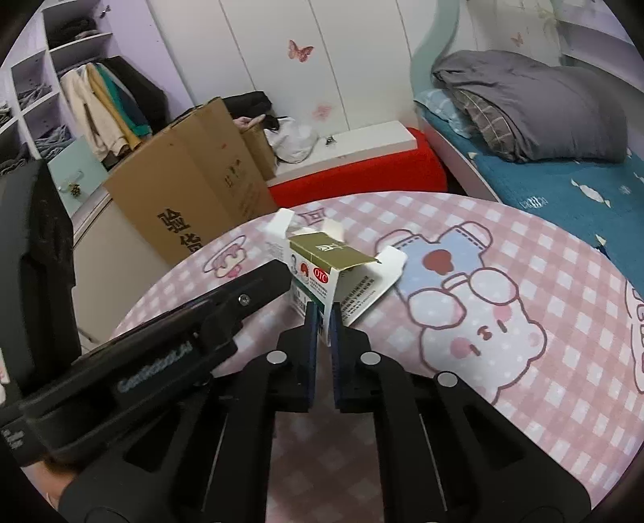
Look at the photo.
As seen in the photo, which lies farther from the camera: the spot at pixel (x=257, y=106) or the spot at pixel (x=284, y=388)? spot at pixel (x=257, y=106)
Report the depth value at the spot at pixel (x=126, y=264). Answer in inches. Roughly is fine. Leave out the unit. 28
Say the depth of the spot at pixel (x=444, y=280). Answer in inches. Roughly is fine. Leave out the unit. 5
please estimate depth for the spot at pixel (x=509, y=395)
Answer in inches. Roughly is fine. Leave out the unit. 3
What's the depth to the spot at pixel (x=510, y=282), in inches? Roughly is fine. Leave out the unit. 5
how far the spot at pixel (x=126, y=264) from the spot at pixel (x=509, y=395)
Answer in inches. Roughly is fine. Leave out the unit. 41
